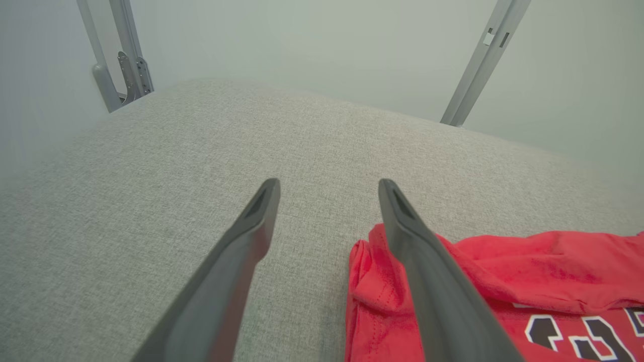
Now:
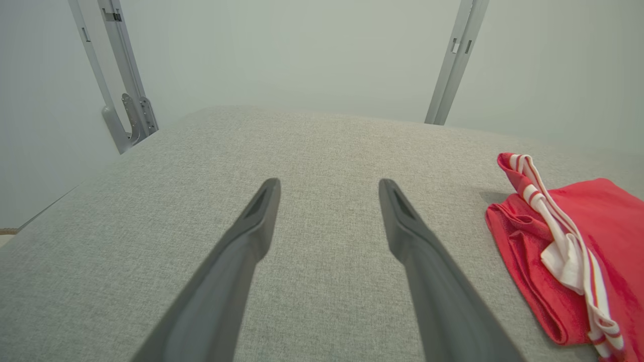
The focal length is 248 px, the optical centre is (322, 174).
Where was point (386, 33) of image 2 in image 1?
[414, 13]
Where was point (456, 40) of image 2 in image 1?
[491, 30]
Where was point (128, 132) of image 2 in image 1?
[121, 93]
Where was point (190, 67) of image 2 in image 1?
[191, 29]
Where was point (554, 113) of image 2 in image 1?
[586, 126]
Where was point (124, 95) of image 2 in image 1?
[120, 54]
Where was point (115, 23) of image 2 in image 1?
out of view
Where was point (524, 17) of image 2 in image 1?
[575, 13]
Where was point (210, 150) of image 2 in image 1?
[184, 132]
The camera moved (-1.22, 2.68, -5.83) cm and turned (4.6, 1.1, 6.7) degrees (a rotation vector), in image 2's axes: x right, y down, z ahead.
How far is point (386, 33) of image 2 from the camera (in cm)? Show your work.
Match in image 1: (414, 13)
Lens distortion: small
Corrected for the turn = (414, 13) rotated by (-4.6, -1.1, -6.7) degrees = (387, 32)
Shift in x = 387 − 386 = 1 px, too small to triangulate
Depth ≈ 64.3 cm
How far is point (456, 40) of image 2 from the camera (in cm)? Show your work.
Match in image 1: (491, 30)
Lens distortion: small
Corrected for the turn = (491, 30) rotated by (-4.6, -1.1, -6.7) degrees = (461, 40)
Shift in x = 461 − 456 = 5 px, too small to triangulate
Depth ≈ 64.3 cm
